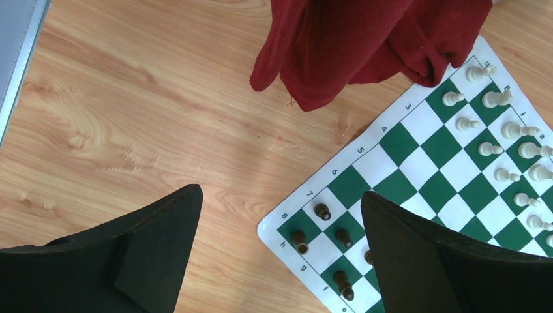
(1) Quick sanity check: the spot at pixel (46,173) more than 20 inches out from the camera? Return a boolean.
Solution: False
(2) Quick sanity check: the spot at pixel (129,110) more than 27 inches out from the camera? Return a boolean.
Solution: False
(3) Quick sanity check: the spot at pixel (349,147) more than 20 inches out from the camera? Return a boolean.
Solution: False
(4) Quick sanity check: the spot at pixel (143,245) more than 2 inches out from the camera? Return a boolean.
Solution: True
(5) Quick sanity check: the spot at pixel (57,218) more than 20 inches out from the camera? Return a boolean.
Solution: False
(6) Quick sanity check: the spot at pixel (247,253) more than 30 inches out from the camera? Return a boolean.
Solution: False
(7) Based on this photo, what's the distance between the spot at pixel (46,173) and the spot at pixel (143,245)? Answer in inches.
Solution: I'd say 11.3 inches.
